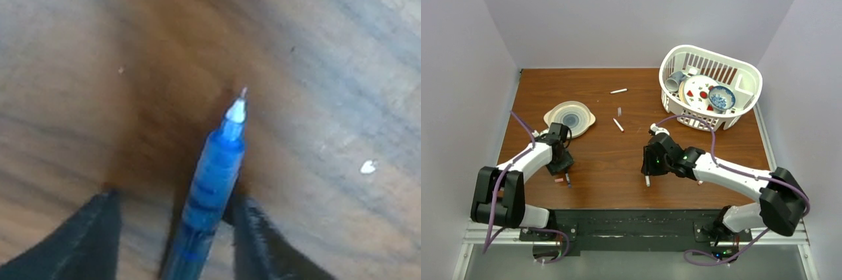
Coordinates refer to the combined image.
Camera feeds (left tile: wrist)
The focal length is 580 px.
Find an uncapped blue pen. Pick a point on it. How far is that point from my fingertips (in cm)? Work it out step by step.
Where the fingertips would meet: at (174, 211), depth ~ 14.8 cm
Uncapped blue pen: at (195, 245), depth ~ 14.6 cm
Forward = object depth - fingertip depth = 14.6 - 14.8 = -0.2 cm
Right of the fingertips ~ 0.5 cm
Down from the fingertips ~ 0.8 cm
Straight-line distance = sqrt(forward**2 + right**2 + down**2) = sqrt((-0.2)**2 + 0.5**2 + 0.8**2) = 1.0 cm
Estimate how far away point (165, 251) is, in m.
0.157
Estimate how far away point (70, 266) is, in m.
0.097
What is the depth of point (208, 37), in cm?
13.0
